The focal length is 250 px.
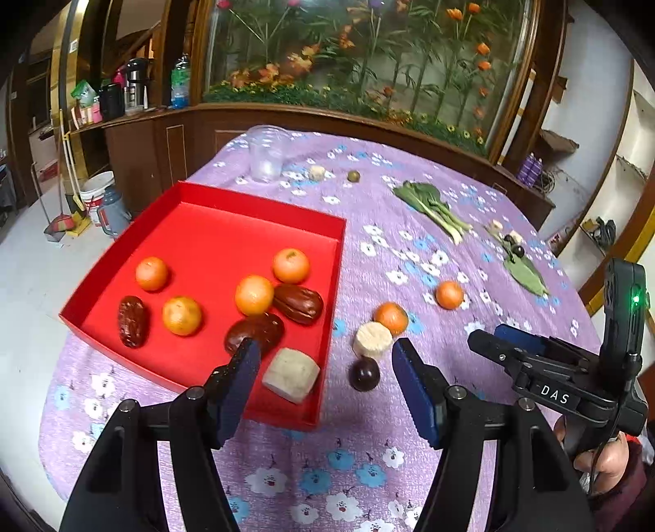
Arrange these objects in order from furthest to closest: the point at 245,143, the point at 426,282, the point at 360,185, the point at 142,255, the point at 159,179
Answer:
the point at 159,179 > the point at 245,143 > the point at 360,185 > the point at 426,282 > the point at 142,255

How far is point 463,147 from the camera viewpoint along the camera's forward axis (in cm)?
120.8

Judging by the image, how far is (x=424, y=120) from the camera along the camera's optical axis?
115.3 cm

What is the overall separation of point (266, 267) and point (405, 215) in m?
0.250

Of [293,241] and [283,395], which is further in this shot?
[293,241]

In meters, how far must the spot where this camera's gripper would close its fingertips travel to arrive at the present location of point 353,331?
0.105

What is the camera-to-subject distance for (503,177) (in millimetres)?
1216

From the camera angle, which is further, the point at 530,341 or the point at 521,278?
the point at 521,278

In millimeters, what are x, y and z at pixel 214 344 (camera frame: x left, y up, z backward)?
(93, -57, -187)

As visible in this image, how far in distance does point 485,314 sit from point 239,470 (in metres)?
0.310

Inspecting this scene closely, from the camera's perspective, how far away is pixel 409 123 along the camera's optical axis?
45.53 inches

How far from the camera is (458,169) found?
50.14 inches

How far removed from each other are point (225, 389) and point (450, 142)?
158.7cm

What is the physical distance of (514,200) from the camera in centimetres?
123.2

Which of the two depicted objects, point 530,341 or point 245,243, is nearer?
point 530,341

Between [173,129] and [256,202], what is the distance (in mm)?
1273

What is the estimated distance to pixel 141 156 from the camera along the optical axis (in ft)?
3.394

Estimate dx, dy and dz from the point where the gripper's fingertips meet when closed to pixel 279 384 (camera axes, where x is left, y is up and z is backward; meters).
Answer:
(0.031, -0.035, -0.020)

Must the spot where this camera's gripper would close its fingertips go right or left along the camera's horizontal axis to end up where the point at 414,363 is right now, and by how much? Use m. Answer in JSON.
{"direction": "right", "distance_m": 0.035}

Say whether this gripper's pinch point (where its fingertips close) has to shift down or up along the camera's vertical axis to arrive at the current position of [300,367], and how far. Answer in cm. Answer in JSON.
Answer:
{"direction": "down", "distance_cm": 2.6}

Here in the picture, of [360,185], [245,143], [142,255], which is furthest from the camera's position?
[245,143]

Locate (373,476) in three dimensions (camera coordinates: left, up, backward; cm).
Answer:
(-3.4, -14.6, -13.8)

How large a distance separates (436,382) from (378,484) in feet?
0.411

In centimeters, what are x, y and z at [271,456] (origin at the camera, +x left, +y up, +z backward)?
(3.9, -12.7, -14.0)

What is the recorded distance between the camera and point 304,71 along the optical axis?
0.968 meters

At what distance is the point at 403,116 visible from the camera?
1141 millimetres

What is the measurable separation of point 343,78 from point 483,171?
3.295 feet
